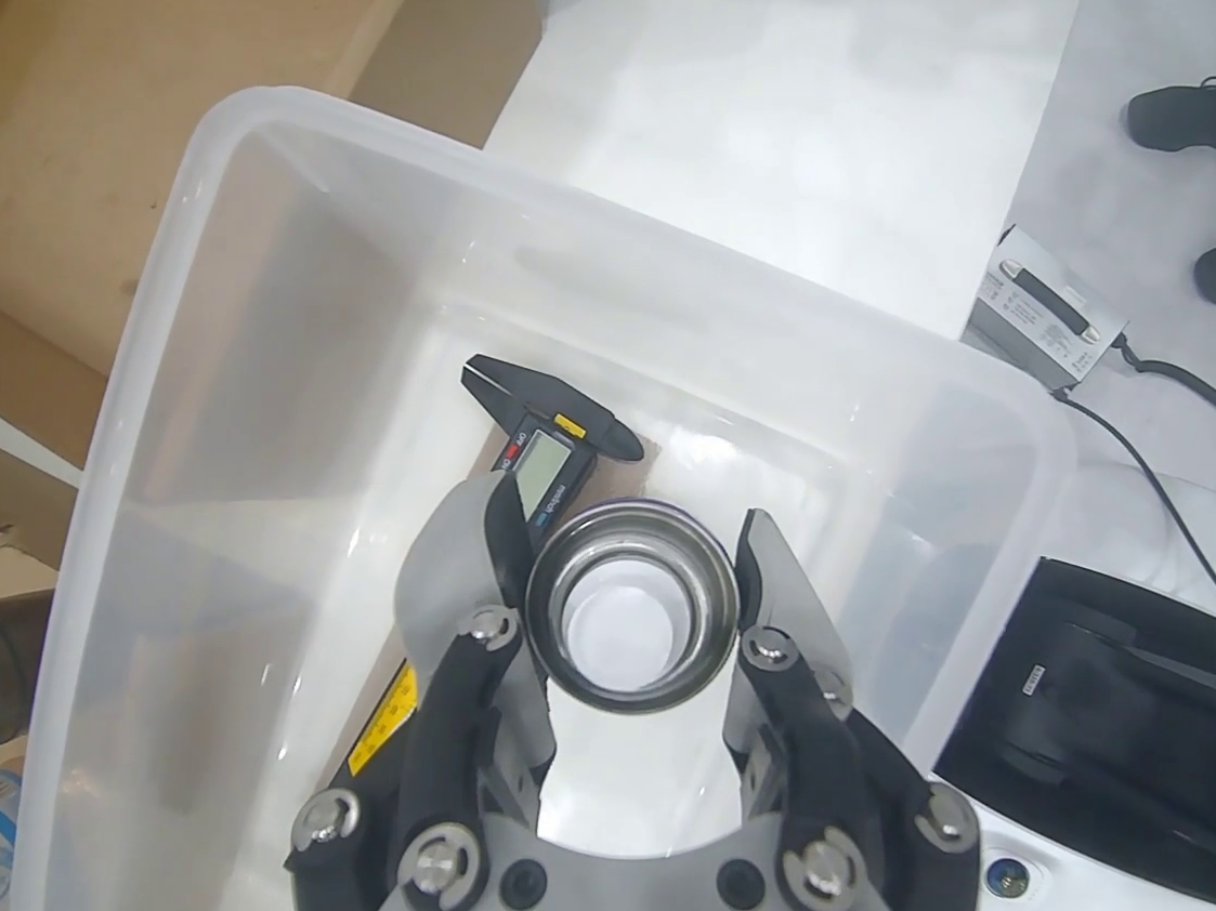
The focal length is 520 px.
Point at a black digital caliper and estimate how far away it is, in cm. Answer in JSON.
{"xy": [558, 430], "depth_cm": 18.5}
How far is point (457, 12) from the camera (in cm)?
15.0
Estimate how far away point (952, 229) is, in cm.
18.8
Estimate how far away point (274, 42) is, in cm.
19.7
